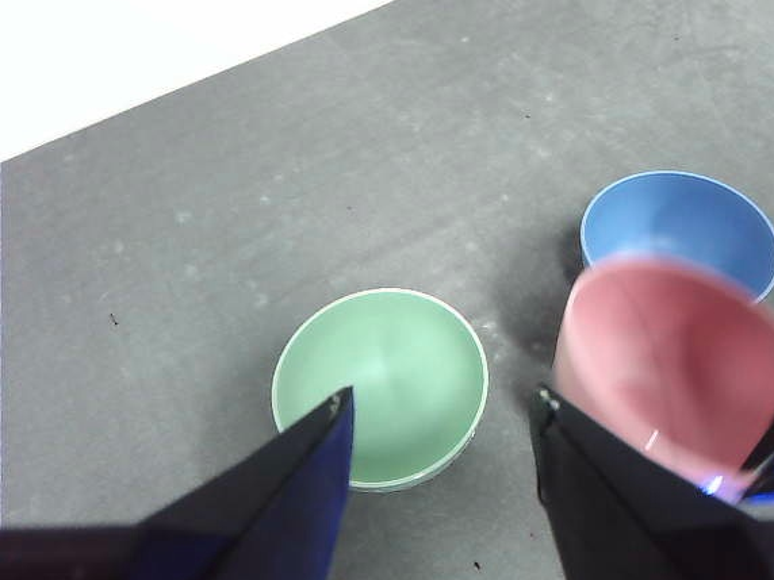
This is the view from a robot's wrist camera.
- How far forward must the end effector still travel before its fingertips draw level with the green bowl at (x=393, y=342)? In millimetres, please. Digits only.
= 328
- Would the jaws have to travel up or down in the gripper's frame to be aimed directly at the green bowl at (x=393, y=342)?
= down
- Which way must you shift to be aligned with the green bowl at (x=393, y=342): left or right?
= left
